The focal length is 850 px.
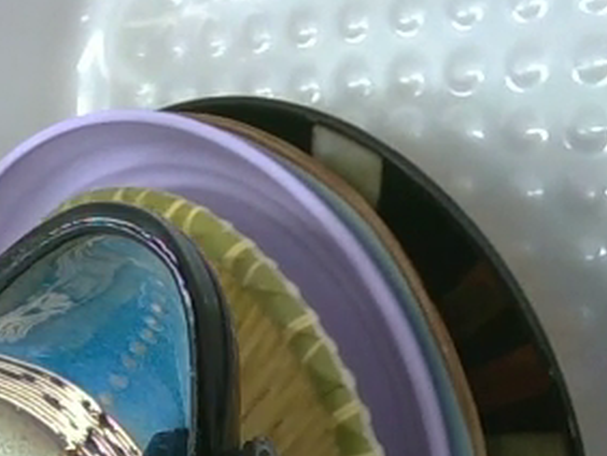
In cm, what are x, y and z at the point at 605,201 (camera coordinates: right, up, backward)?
(8.3, 0.7, -24.5)

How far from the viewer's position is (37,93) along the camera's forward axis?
0.32m

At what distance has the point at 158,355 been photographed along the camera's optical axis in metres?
0.14

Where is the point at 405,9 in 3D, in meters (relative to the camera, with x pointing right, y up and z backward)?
(0.030, 0.065, -0.272)

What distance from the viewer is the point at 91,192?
0.23m

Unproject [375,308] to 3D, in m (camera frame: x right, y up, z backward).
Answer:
(0.015, -0.017, -0.182)

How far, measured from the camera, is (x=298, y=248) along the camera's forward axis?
19.3cm

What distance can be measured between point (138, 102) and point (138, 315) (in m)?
0.20

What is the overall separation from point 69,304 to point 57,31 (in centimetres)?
19.7

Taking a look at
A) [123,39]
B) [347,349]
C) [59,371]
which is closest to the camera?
[59,371]

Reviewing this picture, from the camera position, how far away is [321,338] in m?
0.17

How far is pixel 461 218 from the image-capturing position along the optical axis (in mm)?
199

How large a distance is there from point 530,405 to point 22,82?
216 mm

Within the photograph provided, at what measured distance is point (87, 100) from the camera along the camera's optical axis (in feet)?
1.08

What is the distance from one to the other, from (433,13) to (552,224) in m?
0.07

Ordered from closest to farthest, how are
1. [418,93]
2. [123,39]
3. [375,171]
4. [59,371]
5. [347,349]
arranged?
[59,371], [347,349], [375,171], [418,93], [123,39]

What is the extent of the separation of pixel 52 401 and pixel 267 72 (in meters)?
0.17

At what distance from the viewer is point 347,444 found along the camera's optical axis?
6.54 inches

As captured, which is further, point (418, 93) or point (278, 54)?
point (278, 54)

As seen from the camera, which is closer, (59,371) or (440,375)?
(59,371)

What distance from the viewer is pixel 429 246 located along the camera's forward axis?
7.95 inches

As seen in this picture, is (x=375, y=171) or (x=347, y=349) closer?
(x=347, y=349)
